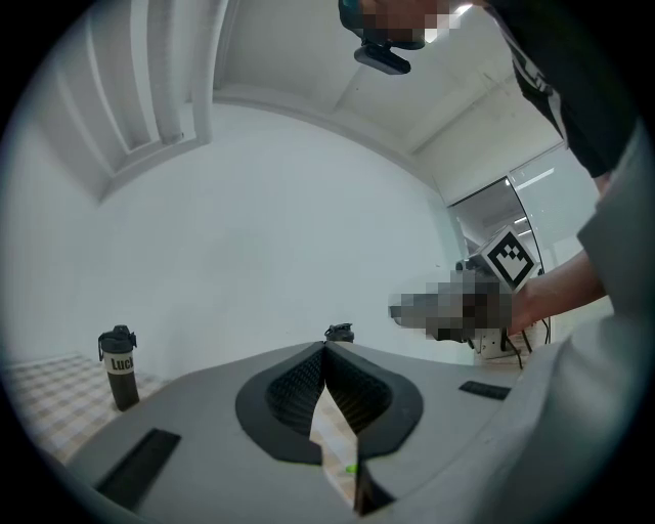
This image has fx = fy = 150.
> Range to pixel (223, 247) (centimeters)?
55.4 cm
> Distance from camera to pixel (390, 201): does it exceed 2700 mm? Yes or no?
no
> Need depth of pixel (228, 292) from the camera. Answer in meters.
0.523 m
